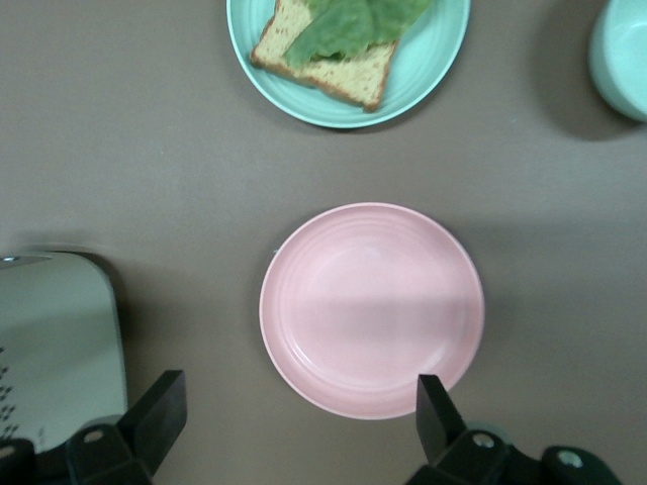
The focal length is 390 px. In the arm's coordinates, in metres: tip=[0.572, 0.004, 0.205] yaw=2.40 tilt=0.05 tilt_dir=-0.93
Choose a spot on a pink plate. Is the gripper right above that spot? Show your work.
Pink plate: at (371, 293)
Where the gripper would land: (327, 295)
Offset right in the image ≈ 0.041 m
Offset up in the image ≈ 0.001 m
Image right, in the arm's axes = (cos(yaw), sin(yaw)) = (cos(2.40), sin(2.40)) = (-0.737, 0.675)
Image up, in the arm's axes = (-sin(yaw), cos(yaw)) = (-0.675, -0.737)
Move = offset right × image right + offset up × image up = 0.041 × (-0.737, 0.675) + 0.001 × (-0.675, -0.737) = (-0.031, 0.027) m
New position = tip + move = (0.572, 0.004) + (-0.031, 0.027) = (0.541, 0.031) m
Length of the move = √((-0.031)² + 0.027²) = 0.041 m
Lined up (within 0.02 m)? 0.041 ≥ 0.02, so no
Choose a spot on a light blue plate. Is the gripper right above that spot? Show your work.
Light blue plate: at (428, 50)
Where the gripper would land: (327, 295)
Offset right in the image ≈ 0.092 m
Offset up in the image ≈ 0.216 m
Image right, in the arm's axes = (cos(yaw), sin(yaw)) = (cos(2.40), sin(2.40)) = (-0.737, 0.675)
Image up, in the arm's axes = (-sin(yaw), cos(yaw)) = (-0.675, -0.737)
Move = offset right × image right + offset up × image up = 0.092 × (-0.737, 0.675) + 0.216 × (-0.675, -0.737) = (-0.214, -0.097) m
New position = tip + move = (0.572, 0.004) + (-0.214, -0.097) = (0.358, -0.093) m
Length of the move = √((-0.214)² + (-0.097)²) = 0.235 m
Lined up (within 0.02 m)? 0.235 ≥ 0.02, so no
